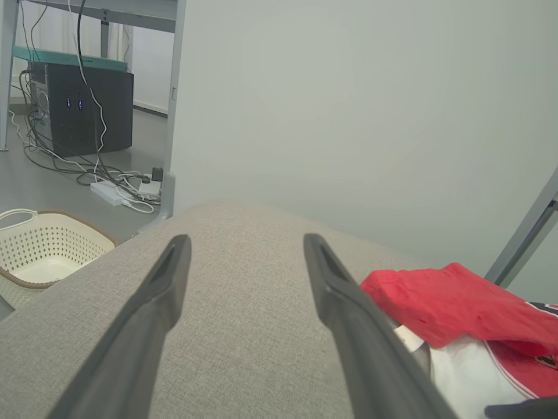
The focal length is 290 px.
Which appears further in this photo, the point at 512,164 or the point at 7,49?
the point at 7,49

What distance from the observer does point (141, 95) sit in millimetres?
3728

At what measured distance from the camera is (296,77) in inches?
29.56

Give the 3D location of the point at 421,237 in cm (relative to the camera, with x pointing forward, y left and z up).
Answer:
(78.2, -37.3, -7.4)

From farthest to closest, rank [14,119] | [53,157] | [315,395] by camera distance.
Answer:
[14,119] > [53,157] > [315,395]

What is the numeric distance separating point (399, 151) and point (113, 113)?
1.73 m

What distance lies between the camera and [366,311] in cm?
7.2

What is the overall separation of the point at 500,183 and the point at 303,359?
2.265 ft

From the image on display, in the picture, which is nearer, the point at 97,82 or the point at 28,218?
the point at 28,218

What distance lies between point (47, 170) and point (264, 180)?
121.2 cm

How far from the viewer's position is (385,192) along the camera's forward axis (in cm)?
77.5

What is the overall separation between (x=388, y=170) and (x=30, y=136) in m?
2.02

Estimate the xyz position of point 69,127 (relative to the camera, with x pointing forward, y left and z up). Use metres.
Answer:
(1.441, 1.128, 0.444)

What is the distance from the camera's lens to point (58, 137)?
140.3 cm

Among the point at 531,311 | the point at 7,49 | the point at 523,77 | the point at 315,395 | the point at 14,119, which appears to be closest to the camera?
the point at 315,395

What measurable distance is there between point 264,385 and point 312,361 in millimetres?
50

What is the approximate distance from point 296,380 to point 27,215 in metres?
0.86

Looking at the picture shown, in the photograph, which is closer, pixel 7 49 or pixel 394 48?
pixel 394 48

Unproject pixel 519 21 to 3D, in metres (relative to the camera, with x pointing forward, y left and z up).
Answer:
(0.600, -0.482, 0.377)

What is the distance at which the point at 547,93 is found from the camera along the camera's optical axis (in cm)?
62.3

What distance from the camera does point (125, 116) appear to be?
1.85 meters

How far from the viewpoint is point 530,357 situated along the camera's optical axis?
30.1 cm

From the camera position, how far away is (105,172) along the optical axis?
143.8 centimetres
